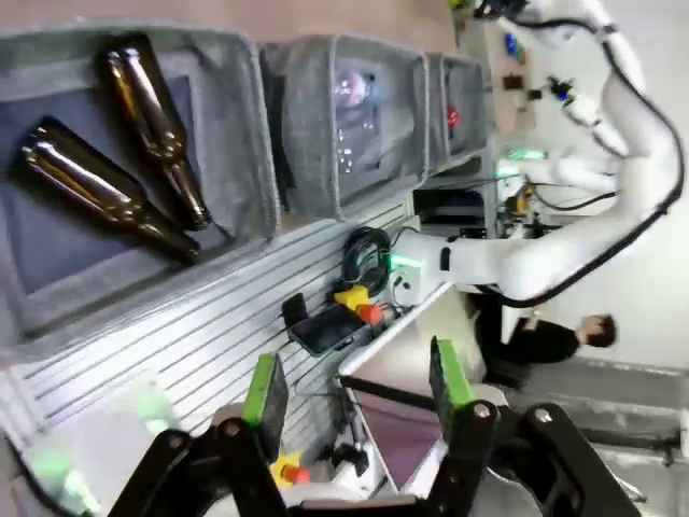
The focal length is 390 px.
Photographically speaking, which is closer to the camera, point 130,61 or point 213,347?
point 130,61

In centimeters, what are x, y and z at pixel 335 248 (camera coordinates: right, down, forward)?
(-2.1, -3.4, 81.6)

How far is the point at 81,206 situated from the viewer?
269 mm

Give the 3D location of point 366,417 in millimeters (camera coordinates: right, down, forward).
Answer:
(47, 336, 815)

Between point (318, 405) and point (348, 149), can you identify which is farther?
point (318, 405)

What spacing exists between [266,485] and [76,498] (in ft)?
1.679

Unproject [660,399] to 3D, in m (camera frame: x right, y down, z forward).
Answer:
(2.930, 1.249, 2.617)

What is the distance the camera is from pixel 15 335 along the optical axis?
0.705 ft

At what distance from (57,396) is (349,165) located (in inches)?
20.29

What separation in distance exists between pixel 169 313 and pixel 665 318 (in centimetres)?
394.7

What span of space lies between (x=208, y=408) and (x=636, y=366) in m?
4.079

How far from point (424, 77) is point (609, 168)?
1.638 metres

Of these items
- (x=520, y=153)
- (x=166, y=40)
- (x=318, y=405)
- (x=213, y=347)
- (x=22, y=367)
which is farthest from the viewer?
(x=520, y=153)

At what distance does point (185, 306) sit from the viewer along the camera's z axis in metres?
0.531

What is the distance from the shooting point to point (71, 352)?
383 millimetres

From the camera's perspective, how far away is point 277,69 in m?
0.398

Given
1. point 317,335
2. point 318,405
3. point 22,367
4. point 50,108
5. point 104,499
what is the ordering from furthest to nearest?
point 318,405
point 317,335
point 104,499
point 22,367
point 50,108

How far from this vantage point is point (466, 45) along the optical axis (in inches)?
61.38

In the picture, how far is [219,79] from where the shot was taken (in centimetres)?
35.9

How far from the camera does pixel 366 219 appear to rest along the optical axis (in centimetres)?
90.3

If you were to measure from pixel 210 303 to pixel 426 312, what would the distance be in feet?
2.205

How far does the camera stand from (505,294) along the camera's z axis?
815 millimetres

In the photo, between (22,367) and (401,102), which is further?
(401,102)
